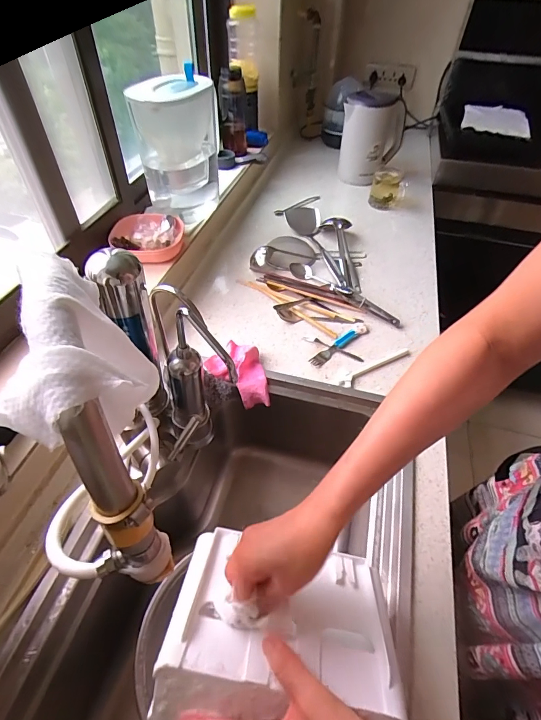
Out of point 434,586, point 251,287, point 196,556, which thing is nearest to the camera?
point 196,556

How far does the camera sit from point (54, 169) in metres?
0.619

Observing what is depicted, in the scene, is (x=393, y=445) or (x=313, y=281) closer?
(x=393, y=445)

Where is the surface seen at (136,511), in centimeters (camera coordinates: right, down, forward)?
(-7.9, 9.0, 22.3)

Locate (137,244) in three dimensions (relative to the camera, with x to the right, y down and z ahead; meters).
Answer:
(-0.269, -0.235, 0.761)

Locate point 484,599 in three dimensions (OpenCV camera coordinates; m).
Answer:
(0.267, 0.299, 0.468)

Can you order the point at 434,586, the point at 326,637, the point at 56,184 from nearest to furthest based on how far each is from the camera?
the point at 326,637 → the point at 434,586 → the point at 56,184

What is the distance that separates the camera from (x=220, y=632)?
33.7 centimetres

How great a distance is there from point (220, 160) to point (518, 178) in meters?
0.919

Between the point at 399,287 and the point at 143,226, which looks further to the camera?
the point at 399,287

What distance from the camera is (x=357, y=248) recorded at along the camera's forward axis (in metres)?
0.989

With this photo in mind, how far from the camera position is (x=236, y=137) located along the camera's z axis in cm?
114.0

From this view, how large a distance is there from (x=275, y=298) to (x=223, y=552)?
54.5 centimetres

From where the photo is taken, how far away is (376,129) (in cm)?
113.4

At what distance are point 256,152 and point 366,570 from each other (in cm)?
116.2

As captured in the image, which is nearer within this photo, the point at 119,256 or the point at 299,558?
the point at 299,558

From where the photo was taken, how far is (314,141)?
1440 mm

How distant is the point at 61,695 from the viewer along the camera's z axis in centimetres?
69.7

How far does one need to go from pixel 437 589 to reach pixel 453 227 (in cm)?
120.5

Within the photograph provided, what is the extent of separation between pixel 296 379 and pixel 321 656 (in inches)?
16.32

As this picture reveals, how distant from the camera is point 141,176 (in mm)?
839

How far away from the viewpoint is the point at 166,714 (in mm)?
314

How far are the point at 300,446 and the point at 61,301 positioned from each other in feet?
2.027
